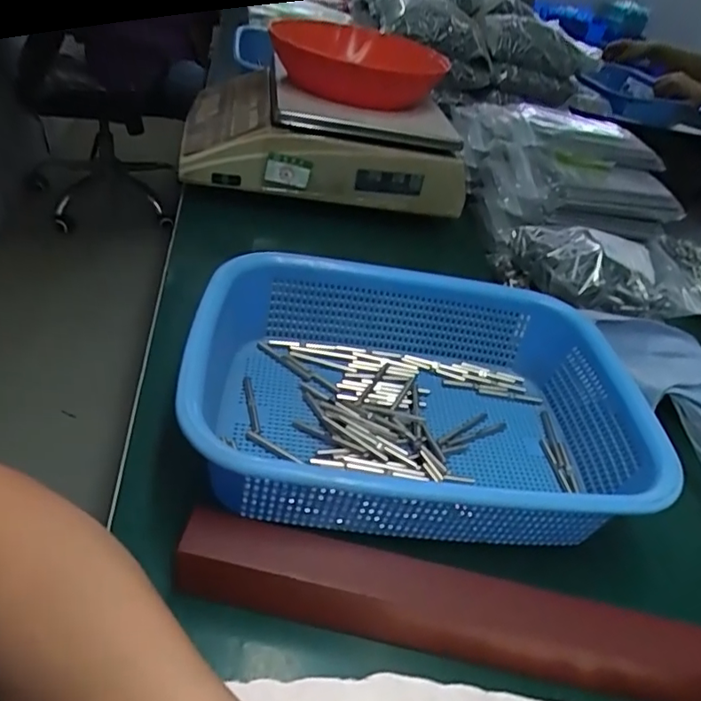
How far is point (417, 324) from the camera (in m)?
0.335
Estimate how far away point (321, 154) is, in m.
0.667
